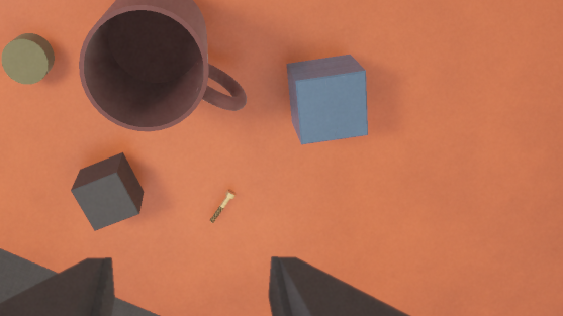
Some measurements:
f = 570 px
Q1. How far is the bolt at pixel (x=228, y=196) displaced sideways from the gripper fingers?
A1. 3.0 centimetres to the right

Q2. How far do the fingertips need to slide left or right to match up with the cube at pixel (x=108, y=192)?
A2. 7.0 centimetres to the left

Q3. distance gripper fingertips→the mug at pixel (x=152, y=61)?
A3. Approx. 35.1 centimetres

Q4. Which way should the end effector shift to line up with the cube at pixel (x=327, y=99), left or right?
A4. Right

